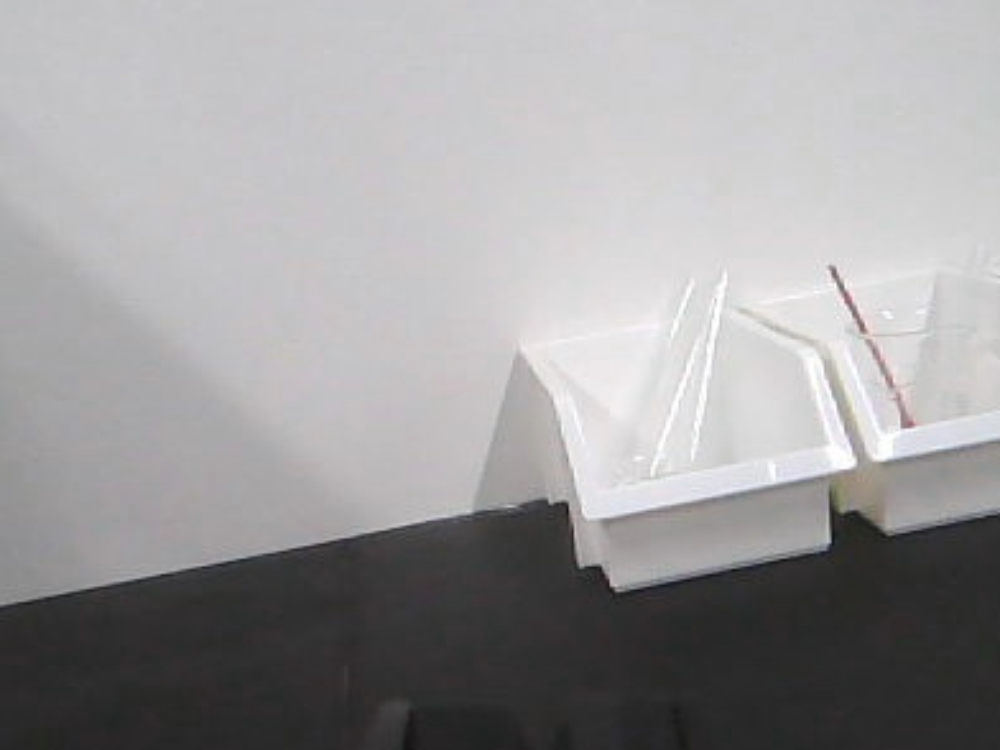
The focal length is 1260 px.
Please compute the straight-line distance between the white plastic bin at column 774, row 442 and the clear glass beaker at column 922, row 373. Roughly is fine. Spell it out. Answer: Eighteen centimetres
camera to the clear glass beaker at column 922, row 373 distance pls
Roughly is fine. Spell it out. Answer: Ninety centimetres
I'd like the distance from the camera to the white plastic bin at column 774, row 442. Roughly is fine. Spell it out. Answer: Seventy-eight centimetres
